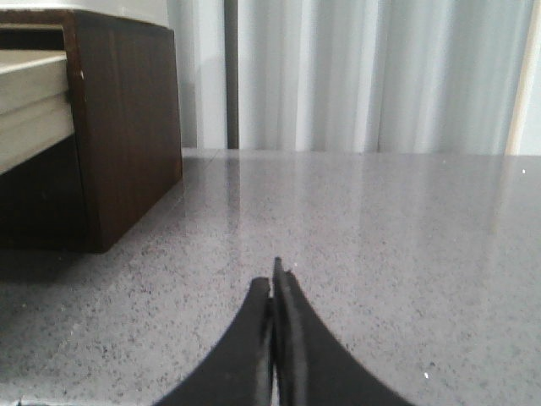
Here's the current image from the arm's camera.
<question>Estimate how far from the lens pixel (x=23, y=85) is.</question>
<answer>About 28.3 centimeters</answer>
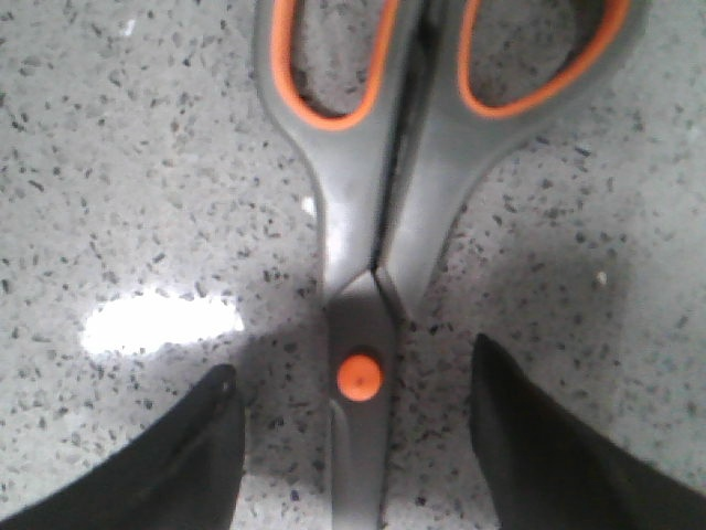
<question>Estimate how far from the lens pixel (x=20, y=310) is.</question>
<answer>About 12.9 centimeters</answer>
